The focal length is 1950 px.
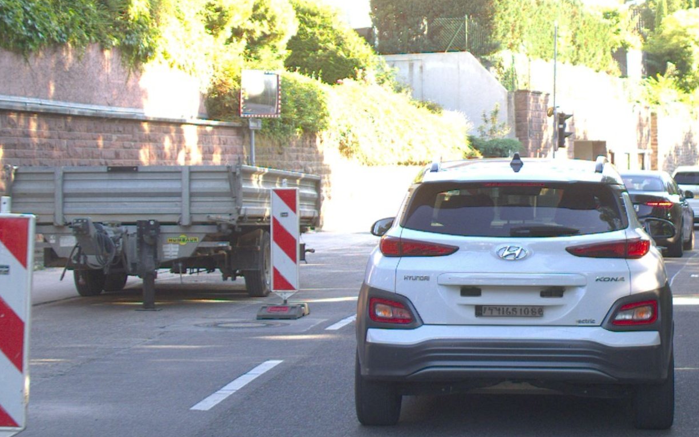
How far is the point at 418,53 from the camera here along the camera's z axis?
6251cm

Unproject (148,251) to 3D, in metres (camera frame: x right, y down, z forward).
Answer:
(-2.10, 0.34, 20.48)

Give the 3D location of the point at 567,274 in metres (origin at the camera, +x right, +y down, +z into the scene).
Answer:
(1.14, 0.29, 10.27)

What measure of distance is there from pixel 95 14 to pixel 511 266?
22520mm

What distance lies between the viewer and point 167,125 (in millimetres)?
34274

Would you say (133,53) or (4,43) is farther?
(133,53)

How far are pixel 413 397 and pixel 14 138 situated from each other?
56.8ft

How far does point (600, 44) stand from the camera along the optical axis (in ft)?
234

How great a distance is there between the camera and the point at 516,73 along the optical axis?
6219 centimetres

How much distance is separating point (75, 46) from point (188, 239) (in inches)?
466

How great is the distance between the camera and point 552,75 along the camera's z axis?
64718 mm

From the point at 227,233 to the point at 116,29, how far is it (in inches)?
531

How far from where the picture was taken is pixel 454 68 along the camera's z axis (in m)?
61.7

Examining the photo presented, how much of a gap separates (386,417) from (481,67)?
2010 inches

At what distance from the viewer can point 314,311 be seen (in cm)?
1956

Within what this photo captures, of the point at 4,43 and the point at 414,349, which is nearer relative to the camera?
the point at 414,349

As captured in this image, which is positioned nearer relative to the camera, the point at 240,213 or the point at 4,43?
the point at 240,213

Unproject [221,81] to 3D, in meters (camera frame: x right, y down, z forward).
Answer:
(-2.56, -2.72, 39.11)

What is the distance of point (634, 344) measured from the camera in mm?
10174

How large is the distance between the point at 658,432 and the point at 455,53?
51482 mm

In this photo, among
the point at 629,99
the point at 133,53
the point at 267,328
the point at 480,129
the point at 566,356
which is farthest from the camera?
the point at 629,99

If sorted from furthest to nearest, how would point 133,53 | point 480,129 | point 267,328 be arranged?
point 480,129, point 133,53, point 267,328

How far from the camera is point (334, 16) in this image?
2398 inches
